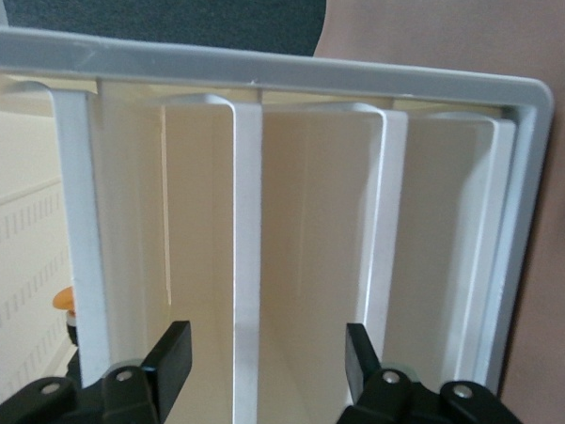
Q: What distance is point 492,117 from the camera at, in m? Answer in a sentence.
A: The camera sees point 492,117 at a depth of 0.181 meters.
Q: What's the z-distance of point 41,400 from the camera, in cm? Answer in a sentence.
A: From where the picture was taken, point 41,400 is about 9.9 centimeters away.
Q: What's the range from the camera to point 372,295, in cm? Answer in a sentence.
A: Point 372,295 has a depth from the camera of 18.5 centimeters.
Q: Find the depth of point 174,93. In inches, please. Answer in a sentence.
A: Looking through the camera, point 174,93 is about 5.9 inches away.
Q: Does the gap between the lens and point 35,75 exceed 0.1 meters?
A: Yep.
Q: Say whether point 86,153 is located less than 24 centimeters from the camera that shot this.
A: Yep.
